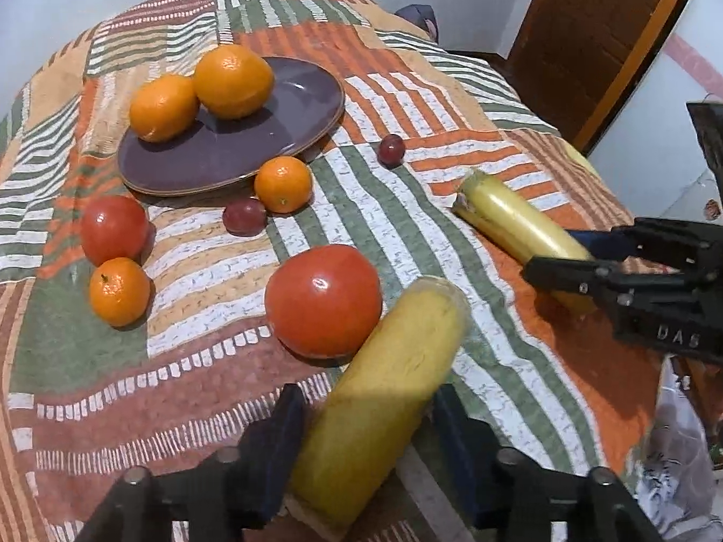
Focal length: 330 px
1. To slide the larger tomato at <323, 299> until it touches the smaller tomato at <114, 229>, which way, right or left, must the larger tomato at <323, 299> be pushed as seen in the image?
Left.
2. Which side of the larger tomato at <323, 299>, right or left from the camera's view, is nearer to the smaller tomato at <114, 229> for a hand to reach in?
Left.
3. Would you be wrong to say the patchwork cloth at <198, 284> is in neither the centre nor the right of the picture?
No.
